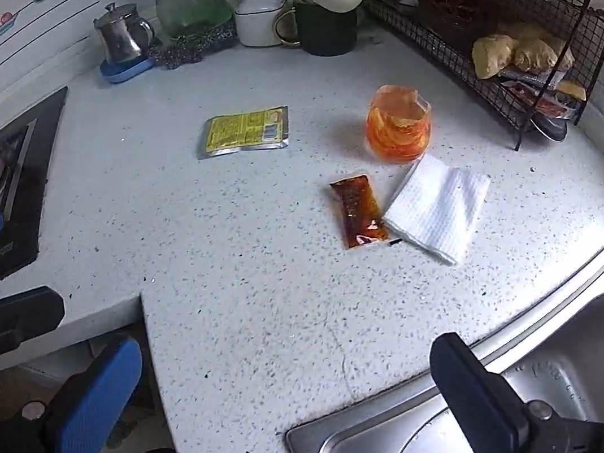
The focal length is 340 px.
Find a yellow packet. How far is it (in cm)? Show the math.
Pixel: (254, 130)
Edges: (206, 136), (287, 126)
Apparent size = √((287 - 206)² + (136 - 126)²) = 82 px
Physical size ≈ 9.2 cm
Depth = focal length × physical size / apparent size = 340 × 9.2 / 82 = 38.1 cm
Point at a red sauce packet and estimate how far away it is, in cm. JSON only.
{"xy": [364, 227], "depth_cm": 28.4}
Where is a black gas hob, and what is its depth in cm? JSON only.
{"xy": [3, 176], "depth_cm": 40.5}
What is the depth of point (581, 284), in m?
0.222
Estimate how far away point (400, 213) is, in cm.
27.9
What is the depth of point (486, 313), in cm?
23.3
